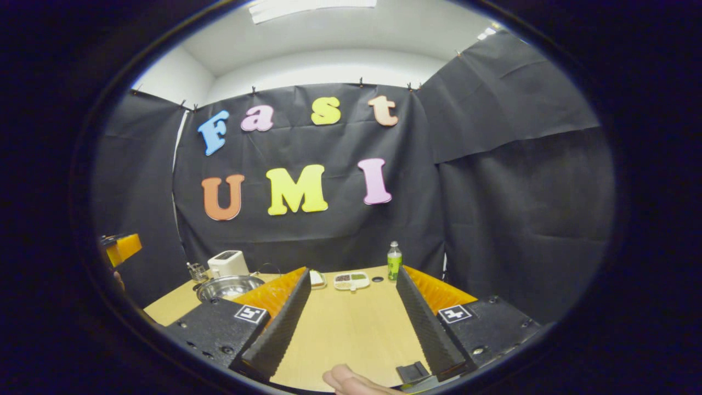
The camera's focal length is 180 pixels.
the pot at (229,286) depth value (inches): 21.1
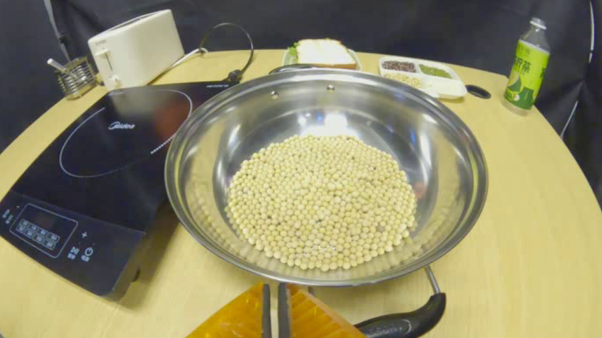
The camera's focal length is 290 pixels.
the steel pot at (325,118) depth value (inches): 12.8
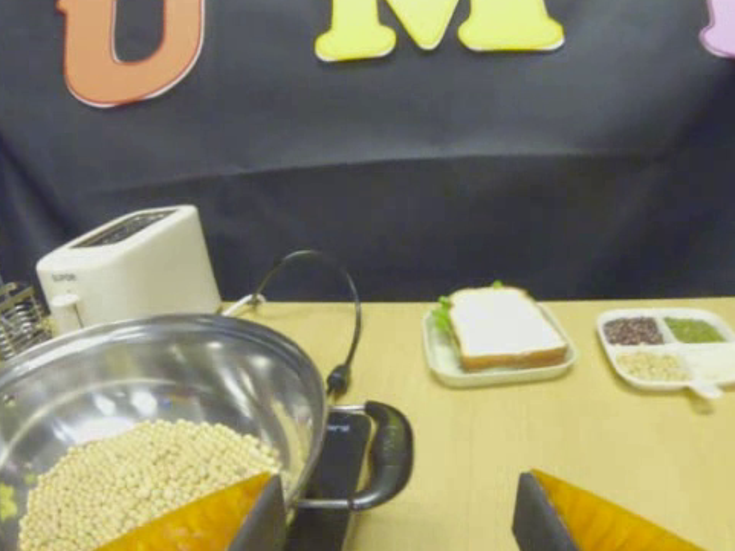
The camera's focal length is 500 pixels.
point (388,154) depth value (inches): 27.5
